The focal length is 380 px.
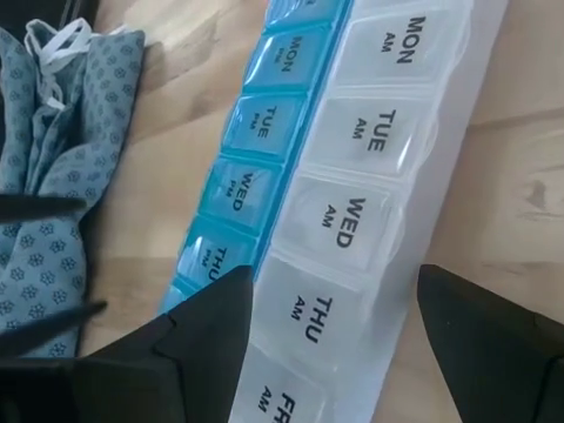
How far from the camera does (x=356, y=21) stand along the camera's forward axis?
12.1cm

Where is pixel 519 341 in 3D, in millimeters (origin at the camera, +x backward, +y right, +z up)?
(-62, 40, -22)

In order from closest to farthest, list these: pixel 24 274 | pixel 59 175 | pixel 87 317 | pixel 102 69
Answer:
pixel 87 317, pixel 24 274, pixel 59 175, pixel 102 69

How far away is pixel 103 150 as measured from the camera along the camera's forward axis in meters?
0.305

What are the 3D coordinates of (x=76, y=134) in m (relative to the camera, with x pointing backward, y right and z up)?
(-0.333, -0.175, 0.066)

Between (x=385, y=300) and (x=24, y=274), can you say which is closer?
(x=385, y=300)

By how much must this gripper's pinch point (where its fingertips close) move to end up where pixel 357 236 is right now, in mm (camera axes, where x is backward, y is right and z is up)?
(6, 5, 12)

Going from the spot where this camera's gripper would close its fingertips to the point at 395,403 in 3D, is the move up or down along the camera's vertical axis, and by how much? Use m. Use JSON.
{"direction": "down", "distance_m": 0.042}

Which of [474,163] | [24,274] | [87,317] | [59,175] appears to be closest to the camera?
[474,163]

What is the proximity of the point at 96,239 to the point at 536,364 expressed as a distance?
1.007ft

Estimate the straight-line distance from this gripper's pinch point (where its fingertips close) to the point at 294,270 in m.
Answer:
0.013

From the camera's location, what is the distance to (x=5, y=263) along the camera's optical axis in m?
0.297

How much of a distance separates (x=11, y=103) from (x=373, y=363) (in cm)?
37.0

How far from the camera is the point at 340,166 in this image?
0.364ft

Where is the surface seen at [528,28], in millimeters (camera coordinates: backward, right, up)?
(-119, 80, 59)

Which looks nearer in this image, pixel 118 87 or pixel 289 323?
pixel 289 323

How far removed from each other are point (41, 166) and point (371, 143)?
11.93 inches

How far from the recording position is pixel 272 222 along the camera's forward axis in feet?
0.409

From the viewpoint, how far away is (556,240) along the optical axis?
3.92 inches

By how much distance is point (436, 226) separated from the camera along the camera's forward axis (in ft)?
0.404

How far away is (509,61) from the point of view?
120 millimetres

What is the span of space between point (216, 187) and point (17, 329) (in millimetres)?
83

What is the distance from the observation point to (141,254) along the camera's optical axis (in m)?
0.251

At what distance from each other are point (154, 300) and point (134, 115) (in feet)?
0.542

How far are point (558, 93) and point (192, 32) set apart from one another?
25.2 centimetres

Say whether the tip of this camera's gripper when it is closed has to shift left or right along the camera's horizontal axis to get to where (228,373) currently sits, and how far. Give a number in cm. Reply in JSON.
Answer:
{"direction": "left", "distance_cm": 2.7}
